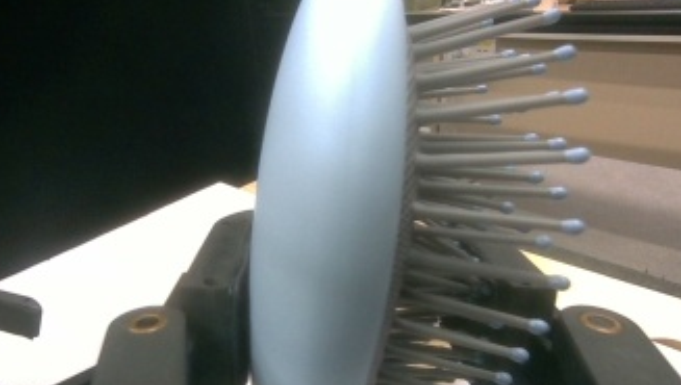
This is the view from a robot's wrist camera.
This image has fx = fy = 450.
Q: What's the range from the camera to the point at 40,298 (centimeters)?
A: approx. 42.2 cm
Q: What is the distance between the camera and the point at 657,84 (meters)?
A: approx. 1.394 m
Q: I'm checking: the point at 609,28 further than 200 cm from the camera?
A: no
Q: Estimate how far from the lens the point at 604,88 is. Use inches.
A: approx. 58.6 in
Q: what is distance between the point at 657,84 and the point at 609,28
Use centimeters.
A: approx. 61.5 cm
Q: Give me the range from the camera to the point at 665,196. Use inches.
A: approx. 76.1 in
